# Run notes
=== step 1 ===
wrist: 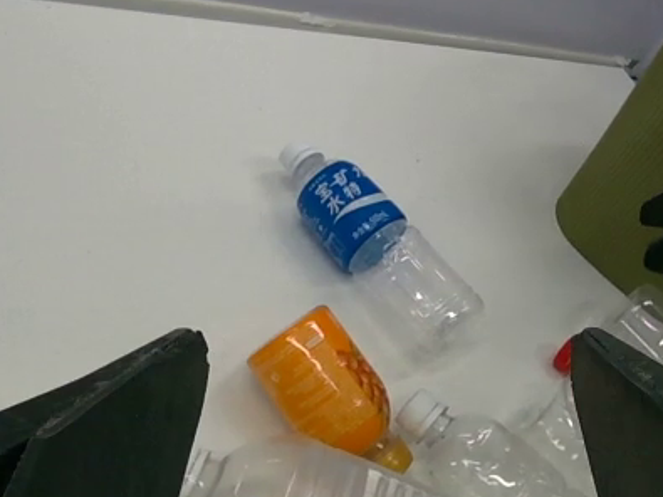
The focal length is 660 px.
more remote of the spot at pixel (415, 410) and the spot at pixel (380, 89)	spot at pixel (380, 89)
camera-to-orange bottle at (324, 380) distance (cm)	39.4
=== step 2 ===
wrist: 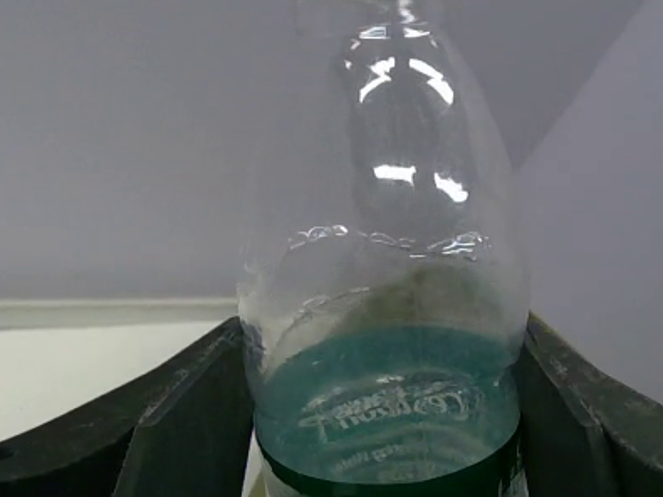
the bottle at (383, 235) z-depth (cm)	10.9
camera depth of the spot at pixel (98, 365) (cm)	69.1
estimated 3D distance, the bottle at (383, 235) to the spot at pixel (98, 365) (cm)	64.2
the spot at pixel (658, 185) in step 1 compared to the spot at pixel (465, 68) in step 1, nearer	spot at pixel (658, 185) in step 1
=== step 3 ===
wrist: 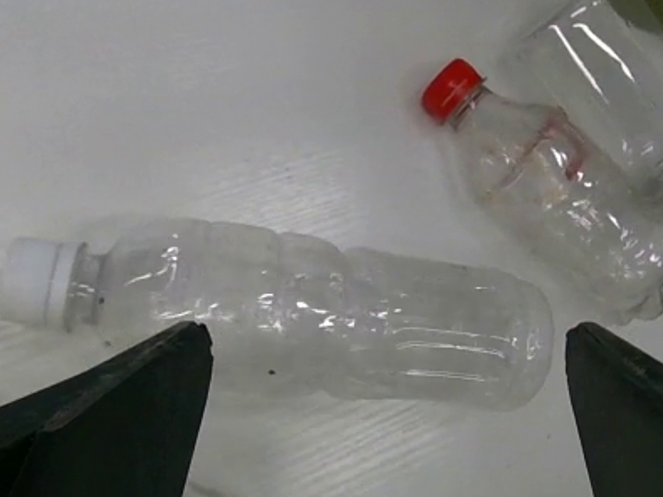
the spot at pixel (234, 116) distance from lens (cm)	30.4
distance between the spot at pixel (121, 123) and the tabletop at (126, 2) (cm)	5.4
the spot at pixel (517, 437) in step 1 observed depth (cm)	47.1
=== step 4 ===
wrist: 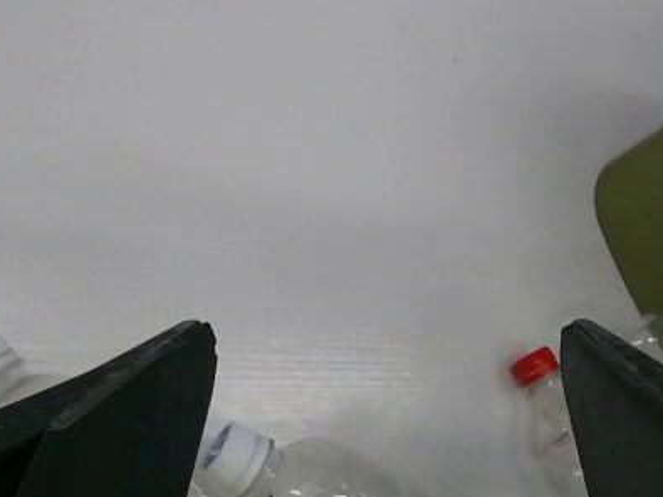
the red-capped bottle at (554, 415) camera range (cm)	44.1
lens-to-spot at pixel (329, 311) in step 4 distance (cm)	40.4
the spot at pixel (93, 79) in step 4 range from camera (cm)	38.8
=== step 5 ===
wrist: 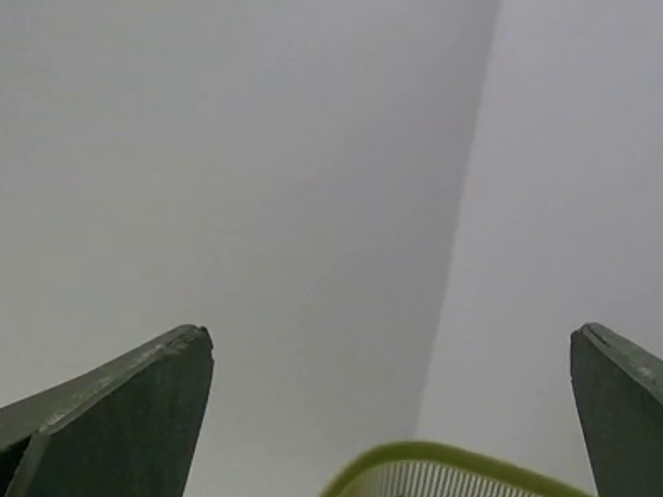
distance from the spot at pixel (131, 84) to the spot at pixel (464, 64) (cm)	35.7
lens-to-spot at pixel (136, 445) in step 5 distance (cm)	11.6
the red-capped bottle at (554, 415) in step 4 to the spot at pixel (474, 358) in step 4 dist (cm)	7.3
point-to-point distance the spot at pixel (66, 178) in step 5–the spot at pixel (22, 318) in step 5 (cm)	12.3
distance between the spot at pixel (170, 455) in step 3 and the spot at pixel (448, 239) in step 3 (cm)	22.4
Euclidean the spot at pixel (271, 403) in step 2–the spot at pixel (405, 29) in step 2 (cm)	6.8
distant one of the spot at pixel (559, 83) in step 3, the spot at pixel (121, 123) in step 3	spot at pixel (559, 83) in step 3
